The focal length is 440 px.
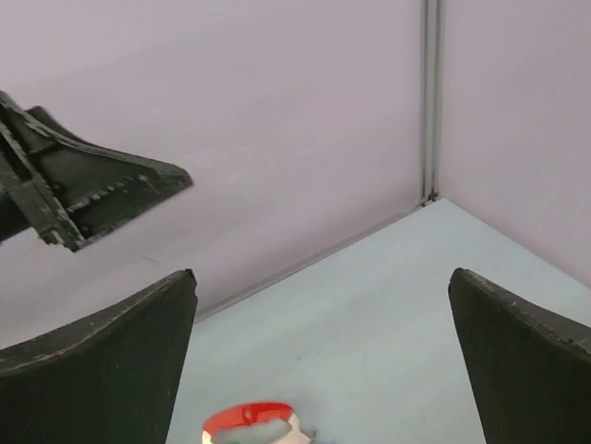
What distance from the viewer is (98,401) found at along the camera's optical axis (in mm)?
88

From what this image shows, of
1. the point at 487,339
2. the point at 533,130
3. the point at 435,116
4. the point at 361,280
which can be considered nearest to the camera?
the point at 487,339

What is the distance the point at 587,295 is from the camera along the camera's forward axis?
2.210 feet

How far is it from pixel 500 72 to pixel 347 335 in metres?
0.488

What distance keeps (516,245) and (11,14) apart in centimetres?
82.9

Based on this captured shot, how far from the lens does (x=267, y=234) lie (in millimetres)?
850

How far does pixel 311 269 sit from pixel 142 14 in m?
0.493

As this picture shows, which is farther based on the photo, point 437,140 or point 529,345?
point 437,140

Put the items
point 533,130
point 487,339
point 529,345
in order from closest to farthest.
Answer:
point 529,345 → point 487,339 → point 533,130

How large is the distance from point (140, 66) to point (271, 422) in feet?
1.702

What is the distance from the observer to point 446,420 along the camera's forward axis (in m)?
0.564

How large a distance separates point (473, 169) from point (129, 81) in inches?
24.22

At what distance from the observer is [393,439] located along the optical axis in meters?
0.559

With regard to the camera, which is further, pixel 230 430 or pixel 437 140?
pixel 437 140

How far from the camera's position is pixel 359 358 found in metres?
0.664

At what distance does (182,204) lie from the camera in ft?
2.424

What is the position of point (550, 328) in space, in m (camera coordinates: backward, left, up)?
(-0.089, -0.054, -0.023)

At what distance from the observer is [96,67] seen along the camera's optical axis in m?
0.585

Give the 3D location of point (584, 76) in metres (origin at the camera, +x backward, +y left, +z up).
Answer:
(-0.565, -0.390, 0.197)

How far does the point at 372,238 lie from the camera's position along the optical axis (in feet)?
2.855

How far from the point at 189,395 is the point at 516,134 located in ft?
2.192

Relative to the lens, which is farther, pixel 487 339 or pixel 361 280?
pixel 361 280

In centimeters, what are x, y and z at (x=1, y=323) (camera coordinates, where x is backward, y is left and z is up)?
(-69.9, 45.2, -15.6)
